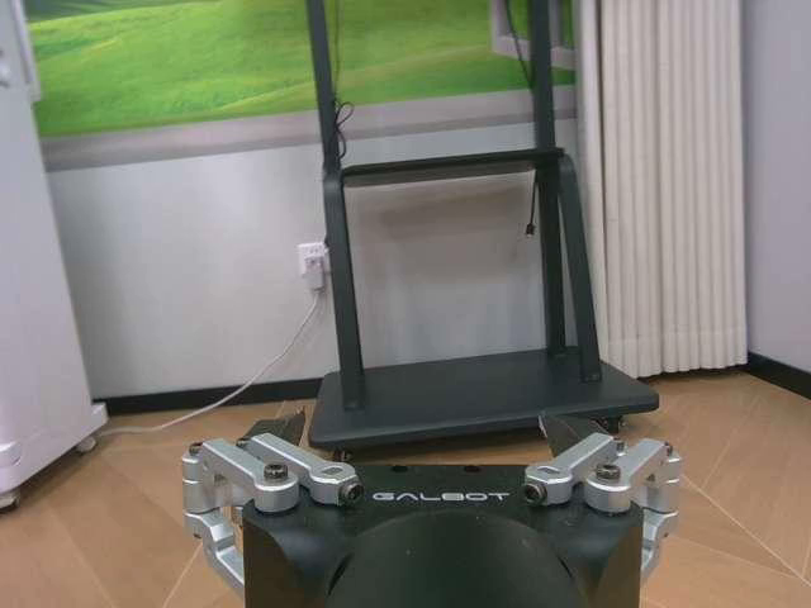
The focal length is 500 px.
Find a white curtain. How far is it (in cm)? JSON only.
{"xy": [665, 176], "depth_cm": 118.3}
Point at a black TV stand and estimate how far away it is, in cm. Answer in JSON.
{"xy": [475, 388], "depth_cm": 111.7}
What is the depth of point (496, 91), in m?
1.287
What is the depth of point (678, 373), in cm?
132.5
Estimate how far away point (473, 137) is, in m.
1.305
